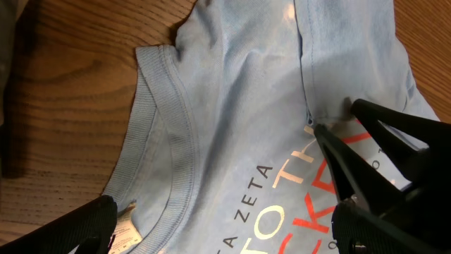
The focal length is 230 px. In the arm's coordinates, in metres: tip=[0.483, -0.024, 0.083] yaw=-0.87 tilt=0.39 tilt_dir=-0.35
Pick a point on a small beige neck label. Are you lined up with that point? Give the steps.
Small beige neck label: at (129, 237)
Spot straight below the gripper: (186, 142)
Offset right in the picture ≈ -0.048 m
Offset up in the picture ≈ -0.071 m
Picture right, in the arm's axes = (cos(yaw), sin(yaw)) = (cos(-0.87), sin(-0.87)) = (0.645, -0.764)
Picture up, in the arm's axes = (-sin(yaw), cos(yaw)) = (0.764, 0.645)
Move = offset right × picture right + offset up × picture up = -0.048 × (0.645, -0.764) + (-0.071) × (0.764, 0.645) = (-0.085, -0.009) m
Target = tip + move = (0.483, -0.024) + (-0.085, -0.009) = (0.398, -0.033) m
Distance to move = √((-0.085)² + (-0.009)²) = 0.085 m
Lined up (within 0.02 m)? 0.085 ≥ 0.02, so no
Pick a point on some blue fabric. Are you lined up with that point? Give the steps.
Blue fabric: at (263, 73)
Spot straight below the gripper: (186, 142)
Offset right in the picture ≈ 0.062 m
Offset up in the picture ≈ 0.051 m
Picture right, in the arm's axes = (cos(yaw), sin(yaw)) = (cos(-0.87), sin(-0.87)) = (0.645, -0.764)
Picture up, in the arm's axes = (-sin(yaw), cos(yaw)) = (0.764, 0.645)
Move = offset right × picture right + offset up × picture up = 0.062 × (0.645, -0.764) + 0.051 × (0.764, 0.645) = (0.079, -0.014) m
Target = tip + move = (0.483, -0.024) + (0.079, -0.014) = (0.562, -0.038) m
Distance to move = √(0.079² + (-0.014)²) = 0.080 m
Lined up (within 0.02 m)? 0.080 ≥ 0.02, so no
